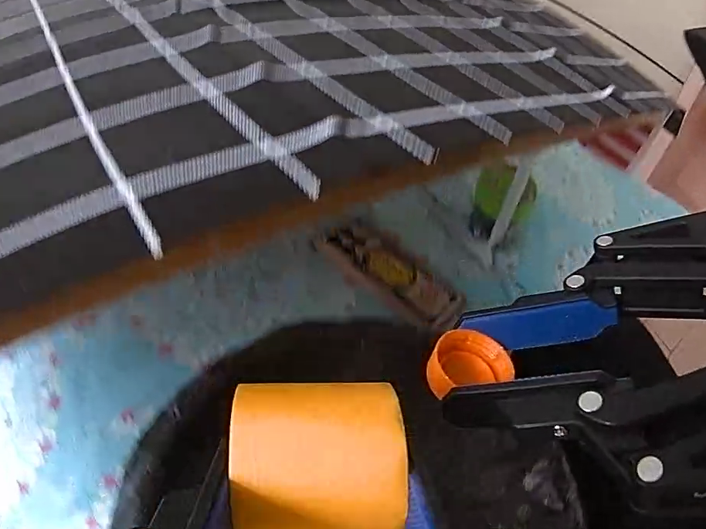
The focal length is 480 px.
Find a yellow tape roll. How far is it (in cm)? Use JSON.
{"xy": [316, 453], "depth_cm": 10.2}
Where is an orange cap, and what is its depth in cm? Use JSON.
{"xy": [466, 355], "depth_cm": 15.9}
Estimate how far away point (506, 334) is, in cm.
16.1
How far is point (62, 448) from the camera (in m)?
0.33
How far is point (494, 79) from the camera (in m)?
0.21
